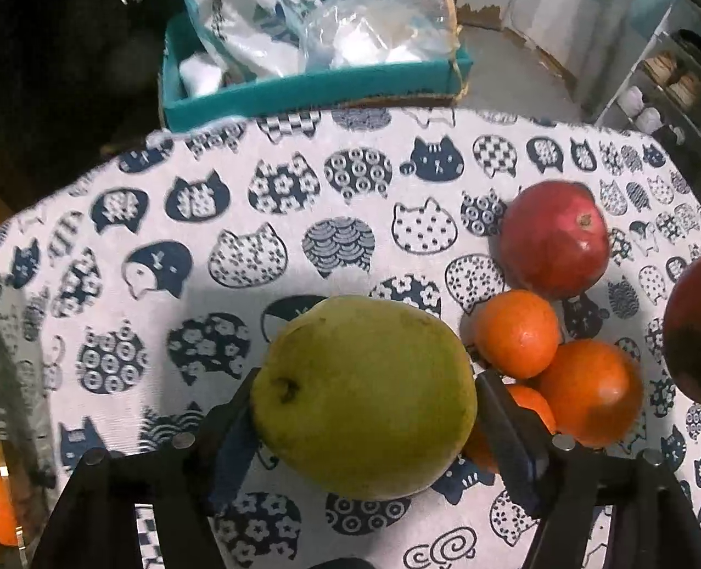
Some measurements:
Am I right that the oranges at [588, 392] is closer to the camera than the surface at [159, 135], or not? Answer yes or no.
yes
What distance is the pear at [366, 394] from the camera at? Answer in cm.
It's roughly 7.8cm from the lens.
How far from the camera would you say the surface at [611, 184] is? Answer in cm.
Somewhere near 23.6cm.
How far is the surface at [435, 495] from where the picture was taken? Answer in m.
Around 0.137m.
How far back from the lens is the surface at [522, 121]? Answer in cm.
Maybe 22.6cm.
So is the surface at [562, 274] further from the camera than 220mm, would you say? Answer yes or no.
no
